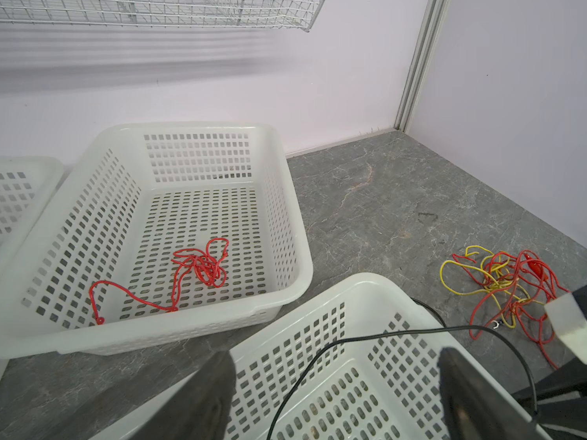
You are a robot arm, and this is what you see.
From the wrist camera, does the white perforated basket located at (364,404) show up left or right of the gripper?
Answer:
right
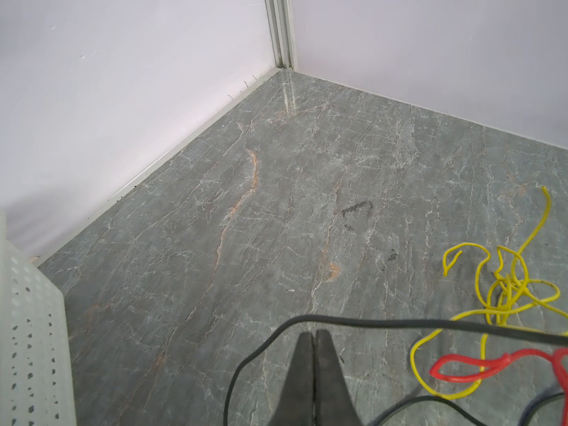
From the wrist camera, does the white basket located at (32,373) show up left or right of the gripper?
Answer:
left
